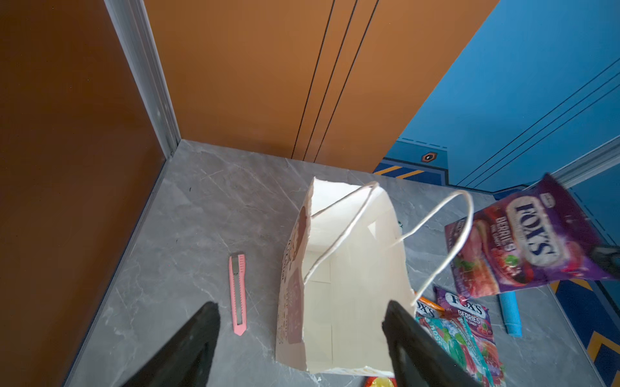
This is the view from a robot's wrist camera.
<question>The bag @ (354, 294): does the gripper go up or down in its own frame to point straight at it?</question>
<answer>down</answer>
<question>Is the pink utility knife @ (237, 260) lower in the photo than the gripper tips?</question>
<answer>no</answer>
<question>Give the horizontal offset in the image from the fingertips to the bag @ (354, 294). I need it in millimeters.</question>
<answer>95 mm to the right</answer>
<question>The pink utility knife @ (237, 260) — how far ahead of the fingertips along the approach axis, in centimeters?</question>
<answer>30.0 cm</answer>
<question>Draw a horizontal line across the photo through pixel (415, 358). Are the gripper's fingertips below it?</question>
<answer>no</answer>
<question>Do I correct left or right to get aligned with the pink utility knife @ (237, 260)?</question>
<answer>left</answer>
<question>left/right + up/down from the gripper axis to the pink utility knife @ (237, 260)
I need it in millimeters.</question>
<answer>136 mm to the left; 252 mm down</answer>
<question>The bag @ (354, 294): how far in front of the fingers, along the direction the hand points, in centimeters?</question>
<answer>20.5 cm</answer>
